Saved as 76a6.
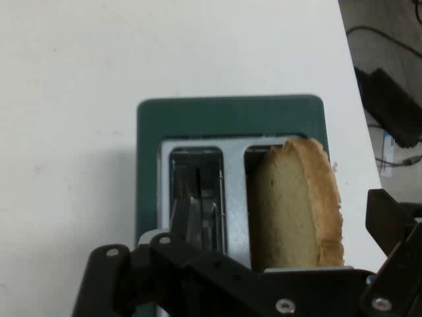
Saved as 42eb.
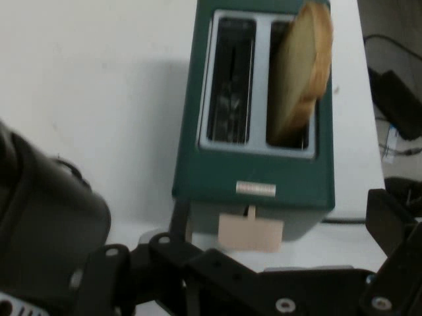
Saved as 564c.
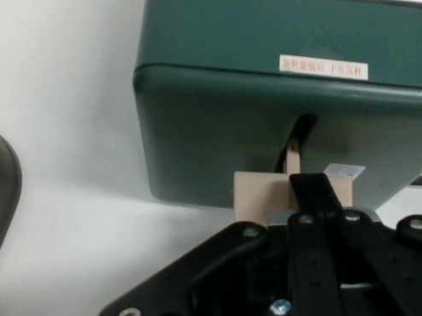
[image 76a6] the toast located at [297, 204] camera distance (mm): 221
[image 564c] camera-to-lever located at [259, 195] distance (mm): 209
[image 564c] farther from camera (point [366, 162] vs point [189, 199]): point [189, 199]
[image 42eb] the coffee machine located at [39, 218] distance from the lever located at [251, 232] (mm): 162
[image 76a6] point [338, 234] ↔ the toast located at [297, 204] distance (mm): 30
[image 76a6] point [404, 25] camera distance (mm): 1323
